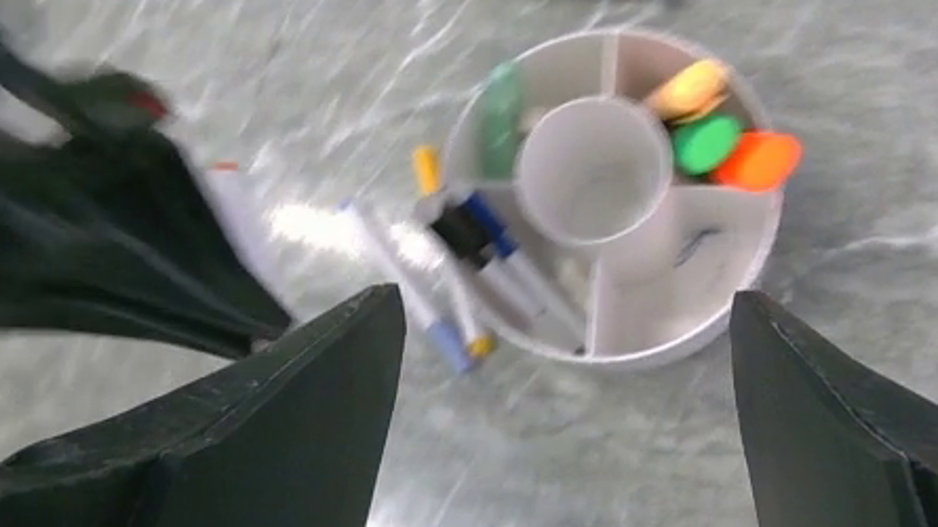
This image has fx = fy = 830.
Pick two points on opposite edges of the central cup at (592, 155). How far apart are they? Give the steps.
Real size ~ 7.0 cm
Edge pixels: (588, 97), (601, 265)
Size in the image = sqrt((601 - 588)**2 + (265 - 97)**2) = 169 px
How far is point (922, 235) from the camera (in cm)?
42.0
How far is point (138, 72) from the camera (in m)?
0.536
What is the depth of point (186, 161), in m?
0.277
